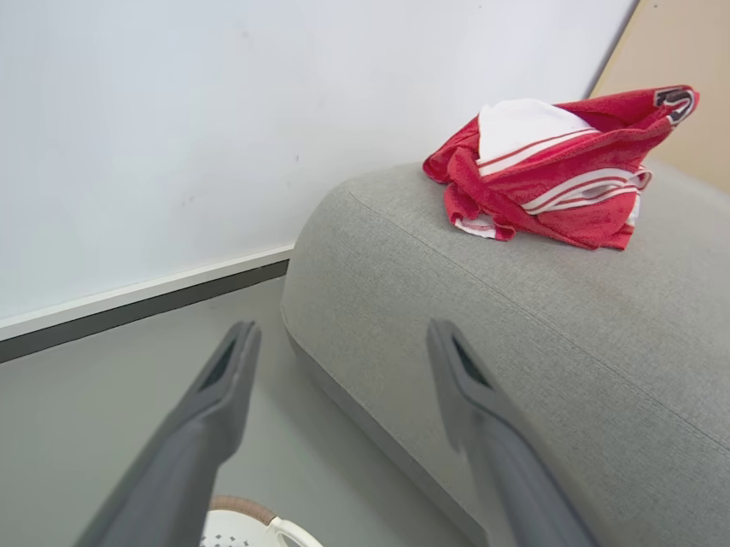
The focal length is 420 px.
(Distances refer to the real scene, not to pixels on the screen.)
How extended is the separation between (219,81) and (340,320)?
1.168ft

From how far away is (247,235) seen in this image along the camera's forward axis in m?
0.739

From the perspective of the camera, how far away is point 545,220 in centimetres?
43.3

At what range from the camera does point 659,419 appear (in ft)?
1.087

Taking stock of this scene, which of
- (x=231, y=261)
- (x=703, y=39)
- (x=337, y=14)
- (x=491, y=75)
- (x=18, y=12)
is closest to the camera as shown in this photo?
(x=18, y=12)

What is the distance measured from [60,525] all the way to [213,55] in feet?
1.890

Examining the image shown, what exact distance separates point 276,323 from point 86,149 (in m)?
0.394

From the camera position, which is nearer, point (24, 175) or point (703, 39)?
point (24, 175)

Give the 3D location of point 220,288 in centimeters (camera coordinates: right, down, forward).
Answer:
(-26.6, 2.9, 75.2)

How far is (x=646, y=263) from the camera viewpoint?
45.6 centimetres

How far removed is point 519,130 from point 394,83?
43.0cm

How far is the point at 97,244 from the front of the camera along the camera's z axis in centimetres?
54.1

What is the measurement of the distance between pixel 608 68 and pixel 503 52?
0.599m

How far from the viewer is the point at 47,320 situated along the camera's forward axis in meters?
0.525

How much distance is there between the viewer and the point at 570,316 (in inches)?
15.04

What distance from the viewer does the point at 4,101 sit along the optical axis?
0.391m

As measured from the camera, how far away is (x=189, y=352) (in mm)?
631

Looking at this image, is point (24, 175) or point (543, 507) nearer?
point (543, 507)

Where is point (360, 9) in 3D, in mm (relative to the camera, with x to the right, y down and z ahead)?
(-7, -403, 656)

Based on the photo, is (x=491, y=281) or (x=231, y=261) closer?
(x=491, y=281)

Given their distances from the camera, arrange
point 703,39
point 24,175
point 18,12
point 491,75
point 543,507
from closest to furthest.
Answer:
1. point 543,507
2. point 18,12
3. point 24,175
4. point 491,75
5. point 703,39

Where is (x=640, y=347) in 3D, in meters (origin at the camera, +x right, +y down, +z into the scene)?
(0.234, 0.064, 0.363)

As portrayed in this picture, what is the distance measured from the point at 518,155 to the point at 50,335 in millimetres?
641
